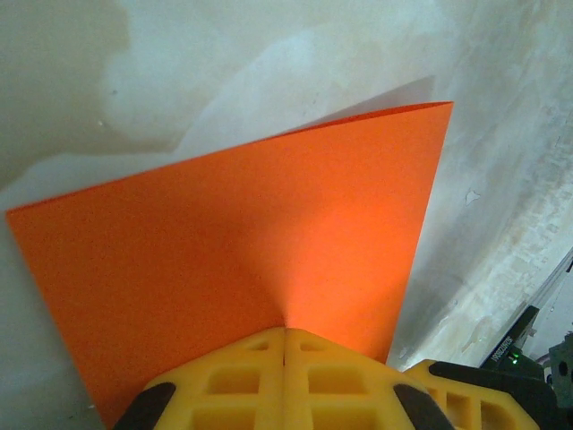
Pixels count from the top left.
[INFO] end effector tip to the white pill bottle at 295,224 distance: White pill bottle not found.
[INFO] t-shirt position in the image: Can't see any t-shirt.
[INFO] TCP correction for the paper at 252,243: Left: 0.7 cm / up: 3.5 cm.
